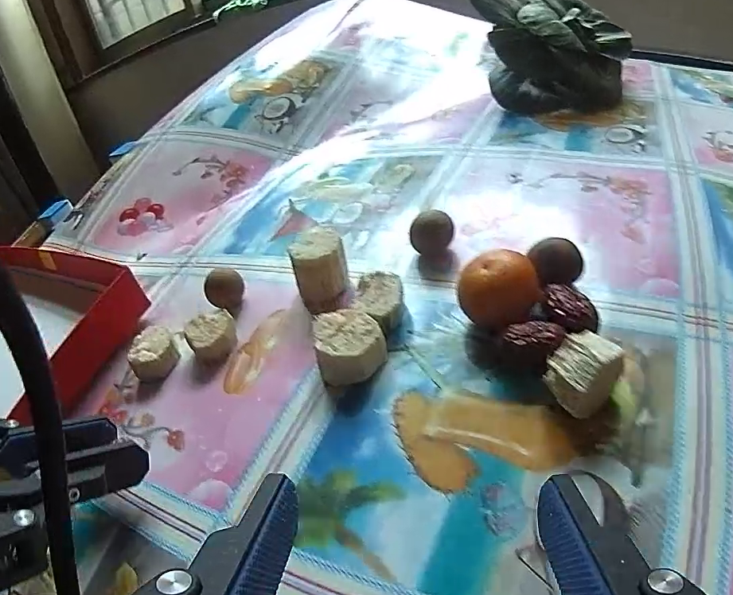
Operator: What distance is point [55, 325] from the camera at in meters? No need to be exact.
Robot: 0.29 m
Operator: what depth is point [176, 305] at
Answer in meters. No need to be exact.
Robot: 0.28 m
Operator: Point [306, 554] or point [582, 125]: which one is farther away from the camera?
Robot: point [582, 125]
Operator: How far from point [493, 110] is point [259, 326] in meters? No need to be exact.
Robot: 0.28 m
Operator: how far is point [582, 125] from point [176, 305] in real life
Answer in meters. No need to be exact.
Robot: 0.32 m
Operator: Tell me how far into the scene point [259, 326] sits, measured from the camera. Answer in meters. No need to be exact.
Robot: 0.24 m
Operator: Distance between point [55, 325] and point [96, 236] please
Answer in meters. No need to be exact.
Robot: 0.12 m
Operator: What is the distance between the camera and point [96, 236] in meters? No need to be exact.
Robot: 0.38 m
